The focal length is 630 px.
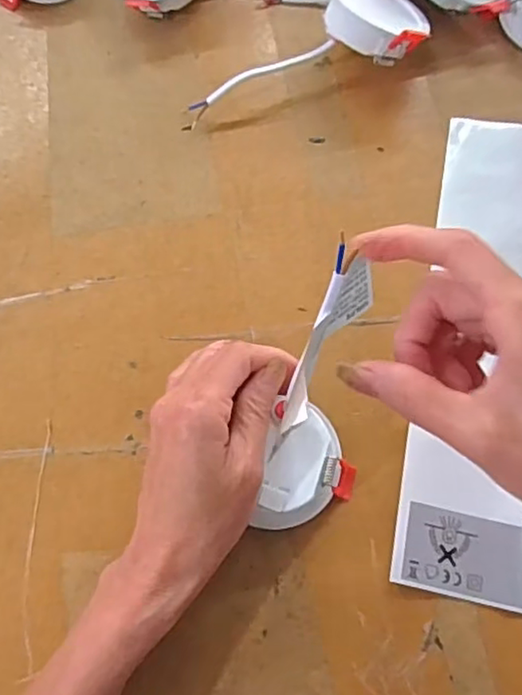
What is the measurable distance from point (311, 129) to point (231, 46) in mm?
90

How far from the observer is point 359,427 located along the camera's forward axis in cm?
35.8

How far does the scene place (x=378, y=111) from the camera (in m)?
0.43

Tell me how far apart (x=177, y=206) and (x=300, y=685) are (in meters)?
0.28

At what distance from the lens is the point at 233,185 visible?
408 mm

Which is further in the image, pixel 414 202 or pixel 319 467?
pixel 414 202

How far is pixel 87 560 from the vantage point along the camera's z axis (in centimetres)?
33.6

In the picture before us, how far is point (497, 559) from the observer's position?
334 mm

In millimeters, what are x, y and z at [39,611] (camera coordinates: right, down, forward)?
(-116, 138, 325)

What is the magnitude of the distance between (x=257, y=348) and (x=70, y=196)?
0.593 ft

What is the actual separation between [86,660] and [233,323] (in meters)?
0.19

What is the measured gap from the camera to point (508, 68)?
44.2 centimetres

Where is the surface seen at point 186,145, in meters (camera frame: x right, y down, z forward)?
(-0.051, -0.136, 0.417)

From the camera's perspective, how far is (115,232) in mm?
396

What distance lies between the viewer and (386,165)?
1.355 ft

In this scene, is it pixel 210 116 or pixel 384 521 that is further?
pixel 210 116

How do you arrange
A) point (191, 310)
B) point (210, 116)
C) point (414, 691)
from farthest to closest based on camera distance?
point (210, 116) → point (191, 310) → point (414, 691)

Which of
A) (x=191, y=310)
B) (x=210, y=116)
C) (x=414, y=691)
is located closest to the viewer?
(x=414, y=691)

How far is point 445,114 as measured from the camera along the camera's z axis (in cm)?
42.4

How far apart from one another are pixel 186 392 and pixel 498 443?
0.14 m

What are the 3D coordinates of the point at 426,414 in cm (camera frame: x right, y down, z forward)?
(6.2, 2.5, 24.0)

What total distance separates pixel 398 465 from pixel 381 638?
0.09m

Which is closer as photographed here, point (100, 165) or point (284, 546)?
point (284, 546)
